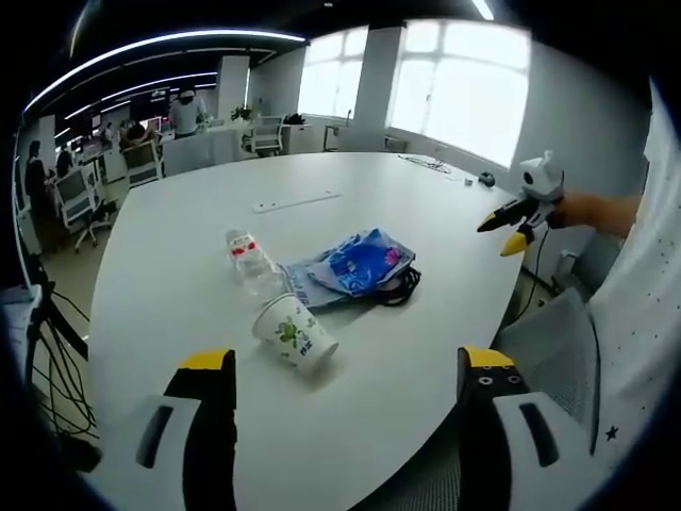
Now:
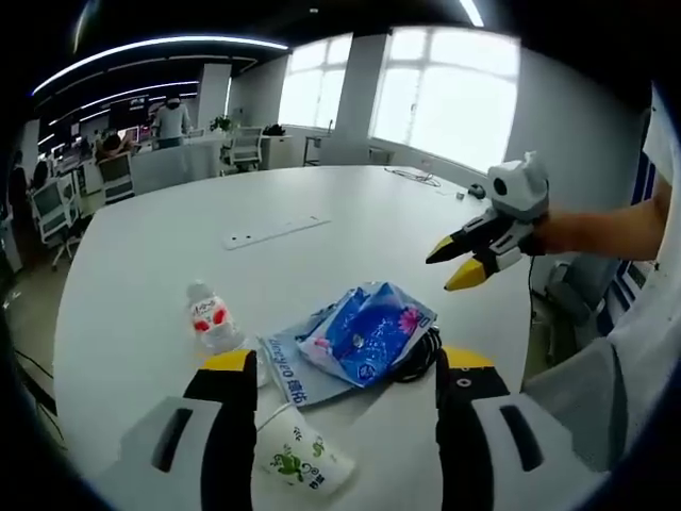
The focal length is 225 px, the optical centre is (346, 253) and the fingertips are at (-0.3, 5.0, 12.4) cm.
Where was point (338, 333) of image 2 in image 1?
[336, 258]
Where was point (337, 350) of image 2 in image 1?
[335, 268]
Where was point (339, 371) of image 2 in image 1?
[336, 284]
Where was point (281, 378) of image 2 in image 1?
[292, 287]
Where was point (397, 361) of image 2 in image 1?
[380, 282]
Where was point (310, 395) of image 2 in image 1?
[312, 301]
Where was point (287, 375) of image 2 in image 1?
[298, 287]
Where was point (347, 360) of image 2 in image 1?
[342, 277]
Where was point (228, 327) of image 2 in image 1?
[258, 254]
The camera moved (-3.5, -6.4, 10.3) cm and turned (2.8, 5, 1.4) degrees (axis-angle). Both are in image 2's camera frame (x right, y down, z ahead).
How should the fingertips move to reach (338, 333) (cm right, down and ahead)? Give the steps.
Match in image 1: (336, 258)
Lens distortion: too large to triangulate
Depth ≈ 23.7 cm
Right of the camera ≈ -0.8 cm
Down from the camera ≈ 8.8 cm
From the fingertips = (right, down, depth) - fingertips = (-0.8, 8.8, 23.7) - (-0.3, 5.0, 12.4) = (-0.5, 3.8, 11.3) cm
Would closing now pinch that exact spot? no
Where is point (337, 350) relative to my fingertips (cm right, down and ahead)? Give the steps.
Match in image 1: (335, 268)
Lens distortion: too large to triangulate
Depth ≈ 22.2 cm
Right of the camera ≈ -0.9 cm
Down from the camera ≈ 10.2 cm
From the fingertips = (right, down, depth) - fingertips = (-0.9, 10.2, 22.2) - (-0.3, 5.0, 12.4) = (-0.6, 5.2, 9.8) cm
Would closing now pinch that exact spot? no
